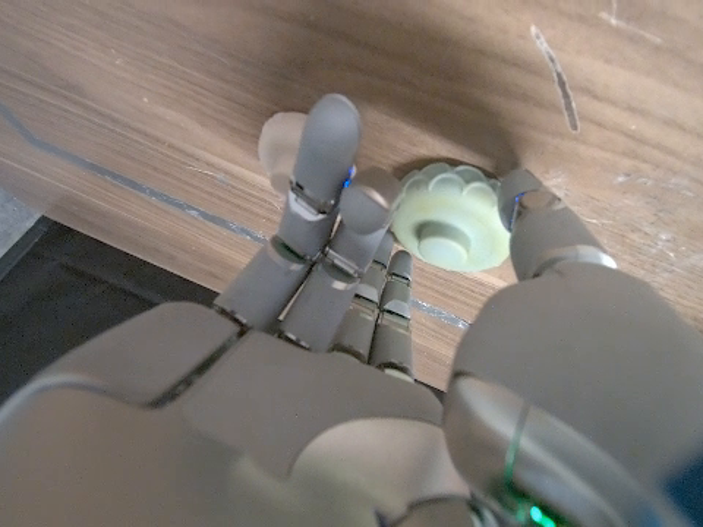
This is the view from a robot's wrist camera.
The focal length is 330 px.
How far does the surface at (258, 101) lie from the point of view of this shot (centimeters)? Number only.
Answer: 16.2
Estimate how far from the lens the surface at (139, 150) is. Measure in centimeters. Number only.
Answer: 24.9
Could you estimate how far the surface at (312, 50) is from the camera (centimeters)? Number only.
Answer: 12.9
